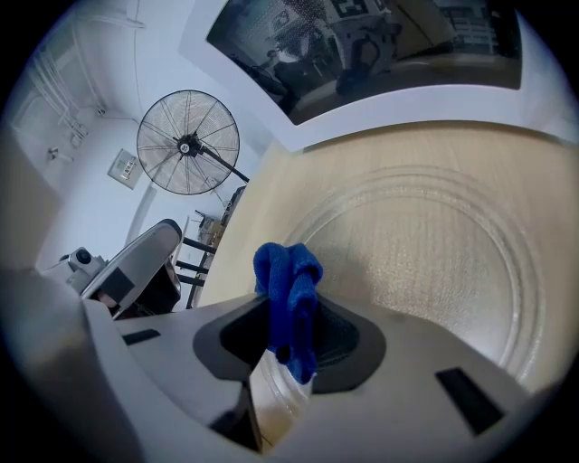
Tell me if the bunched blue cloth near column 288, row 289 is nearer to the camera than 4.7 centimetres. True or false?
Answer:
false
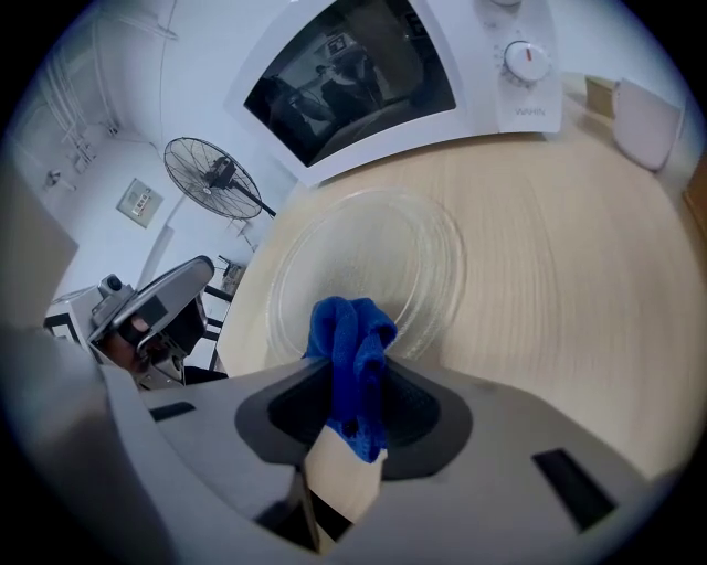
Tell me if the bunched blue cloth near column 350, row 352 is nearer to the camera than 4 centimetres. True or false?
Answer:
false
